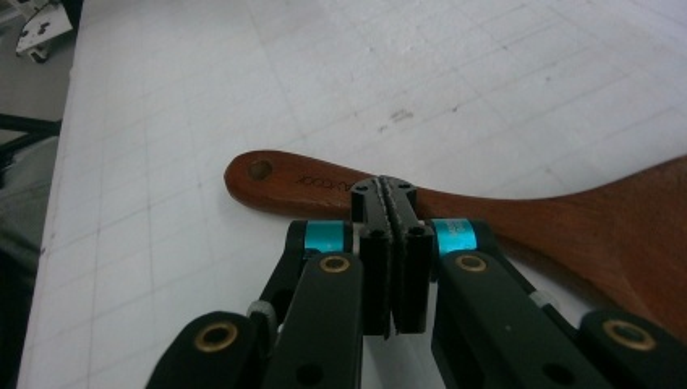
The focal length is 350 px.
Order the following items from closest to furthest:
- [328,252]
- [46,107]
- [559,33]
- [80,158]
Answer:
[328,252] < [559,33] < [80,158] < [46,107]

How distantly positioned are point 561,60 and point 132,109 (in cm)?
20.9

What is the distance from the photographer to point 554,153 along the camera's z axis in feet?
0.395

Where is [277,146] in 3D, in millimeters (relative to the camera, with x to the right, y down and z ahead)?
(-28, -20, 151)

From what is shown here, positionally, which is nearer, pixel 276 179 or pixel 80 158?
pixel 276 179

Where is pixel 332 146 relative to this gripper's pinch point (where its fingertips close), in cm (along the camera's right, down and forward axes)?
(-1.3, -2.6, 3.2)

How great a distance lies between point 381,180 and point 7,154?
177.3cm

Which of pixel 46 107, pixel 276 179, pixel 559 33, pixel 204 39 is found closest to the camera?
pixel 276 179

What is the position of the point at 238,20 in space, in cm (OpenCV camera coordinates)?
(-6.4, -10.6, 21.5)

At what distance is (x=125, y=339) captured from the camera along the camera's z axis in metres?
0.120

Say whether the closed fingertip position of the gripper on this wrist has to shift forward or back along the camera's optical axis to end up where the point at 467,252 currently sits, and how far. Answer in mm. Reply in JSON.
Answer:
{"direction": "back", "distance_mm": 45}

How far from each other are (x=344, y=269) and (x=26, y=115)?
198.1cm

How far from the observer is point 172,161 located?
0.162m

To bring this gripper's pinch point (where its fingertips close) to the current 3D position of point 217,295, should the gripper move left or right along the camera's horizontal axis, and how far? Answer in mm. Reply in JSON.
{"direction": "left", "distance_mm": 52}

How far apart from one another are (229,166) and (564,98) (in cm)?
13.0

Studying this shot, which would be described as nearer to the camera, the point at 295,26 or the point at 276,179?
the point at 276,179

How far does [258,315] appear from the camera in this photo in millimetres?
62

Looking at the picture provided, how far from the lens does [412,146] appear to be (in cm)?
13.5

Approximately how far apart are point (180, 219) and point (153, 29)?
0.535ft

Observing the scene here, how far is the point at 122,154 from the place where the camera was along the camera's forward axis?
0.172m

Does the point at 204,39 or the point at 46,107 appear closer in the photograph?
the point at 204,39

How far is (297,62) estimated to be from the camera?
0.179 metres

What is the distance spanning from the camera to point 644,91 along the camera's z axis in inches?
4.93

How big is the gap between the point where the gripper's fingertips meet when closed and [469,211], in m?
0.031

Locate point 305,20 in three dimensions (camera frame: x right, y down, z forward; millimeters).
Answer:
(-22, -98, 199)

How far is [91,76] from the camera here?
220 mm

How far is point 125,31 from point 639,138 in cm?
29.5
